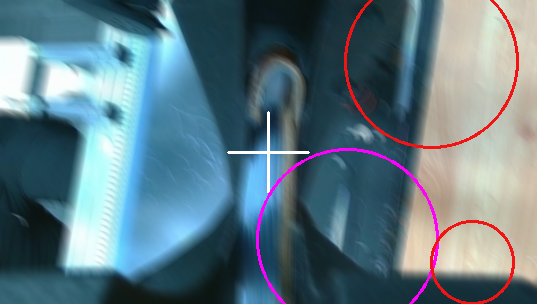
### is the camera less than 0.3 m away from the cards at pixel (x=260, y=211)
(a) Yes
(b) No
a

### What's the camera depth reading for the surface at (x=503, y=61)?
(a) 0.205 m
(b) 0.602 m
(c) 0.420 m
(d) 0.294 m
c

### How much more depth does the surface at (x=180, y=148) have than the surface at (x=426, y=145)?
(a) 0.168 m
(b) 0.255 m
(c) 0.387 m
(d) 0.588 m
a

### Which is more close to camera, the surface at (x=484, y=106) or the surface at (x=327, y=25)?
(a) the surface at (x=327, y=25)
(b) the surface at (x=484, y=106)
a

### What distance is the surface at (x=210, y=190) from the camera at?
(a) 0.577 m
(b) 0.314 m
a

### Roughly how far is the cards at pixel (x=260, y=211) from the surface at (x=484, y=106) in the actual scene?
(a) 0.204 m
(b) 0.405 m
b

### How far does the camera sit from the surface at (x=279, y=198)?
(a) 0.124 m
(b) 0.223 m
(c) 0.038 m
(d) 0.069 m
a

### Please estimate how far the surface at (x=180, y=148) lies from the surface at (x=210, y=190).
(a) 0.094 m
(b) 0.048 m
a

